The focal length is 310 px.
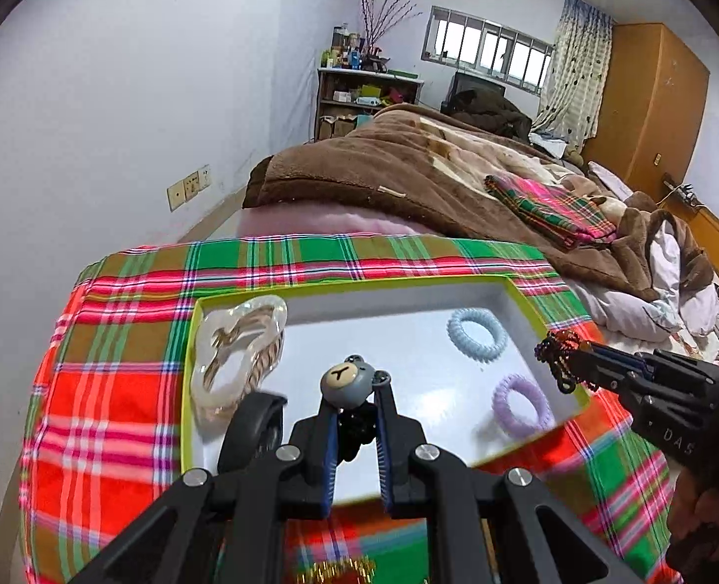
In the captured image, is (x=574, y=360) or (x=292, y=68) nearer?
(x=574, y=360)

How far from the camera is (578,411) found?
0.174 metres

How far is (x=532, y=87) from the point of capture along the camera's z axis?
179.6cm

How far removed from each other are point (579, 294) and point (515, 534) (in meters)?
0.542

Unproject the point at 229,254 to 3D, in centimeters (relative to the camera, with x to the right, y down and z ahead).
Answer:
(-13.3, -4.0, 29.3)

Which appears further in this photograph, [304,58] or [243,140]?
[304,58]

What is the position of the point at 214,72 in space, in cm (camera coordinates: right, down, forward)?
(-55.1, -86.7, 85.7)

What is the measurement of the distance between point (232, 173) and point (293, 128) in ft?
2.291

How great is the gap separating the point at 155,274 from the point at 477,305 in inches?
12.61

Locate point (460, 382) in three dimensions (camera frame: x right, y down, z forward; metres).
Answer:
(0.078, 0.068, 0.216)

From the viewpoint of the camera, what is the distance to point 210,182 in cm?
109.9

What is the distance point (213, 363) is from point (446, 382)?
16.3cm

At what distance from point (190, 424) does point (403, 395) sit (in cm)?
14.1

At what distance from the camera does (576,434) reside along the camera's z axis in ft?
0.612

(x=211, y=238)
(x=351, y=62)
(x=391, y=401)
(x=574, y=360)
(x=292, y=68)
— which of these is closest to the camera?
(x=391, y=401)

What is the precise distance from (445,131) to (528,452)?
1040mm

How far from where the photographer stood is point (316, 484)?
0.067m

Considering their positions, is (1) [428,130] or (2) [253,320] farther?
(1) [428,130]

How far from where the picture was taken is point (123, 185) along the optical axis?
0.660 m

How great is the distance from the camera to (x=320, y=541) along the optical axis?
4.90 inches

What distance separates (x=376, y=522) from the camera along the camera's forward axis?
5.37 inches

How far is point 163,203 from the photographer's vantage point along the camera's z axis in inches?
34.15

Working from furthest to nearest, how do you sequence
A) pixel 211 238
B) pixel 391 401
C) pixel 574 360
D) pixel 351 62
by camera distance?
pixel 351 62
pixel 211 238
pixel 574 360
pixel 391 401
